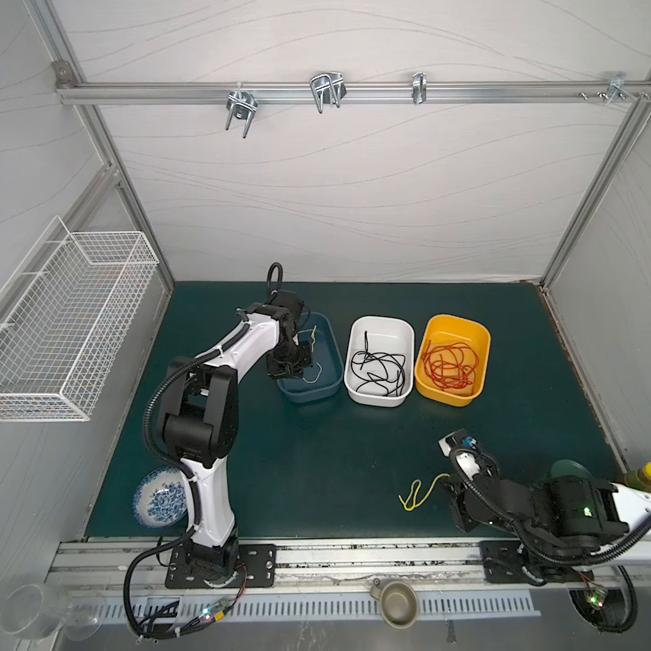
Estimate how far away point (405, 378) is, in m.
1.01
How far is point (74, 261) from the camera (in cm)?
77.9
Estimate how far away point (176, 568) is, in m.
0.74
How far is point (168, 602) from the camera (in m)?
0.72
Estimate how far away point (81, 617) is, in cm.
68.5
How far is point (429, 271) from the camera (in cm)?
123.9
